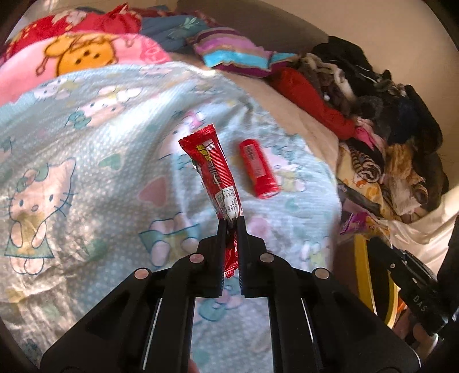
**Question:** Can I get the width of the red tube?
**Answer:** Just about 3.4 centimetres.

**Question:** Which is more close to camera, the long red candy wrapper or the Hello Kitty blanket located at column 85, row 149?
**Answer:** The long red candy wrapper.

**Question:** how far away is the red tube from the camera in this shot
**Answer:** I'd say 24.4 centimetres.

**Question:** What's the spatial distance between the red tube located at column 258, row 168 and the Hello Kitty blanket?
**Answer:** 22.3 centimetres or so.

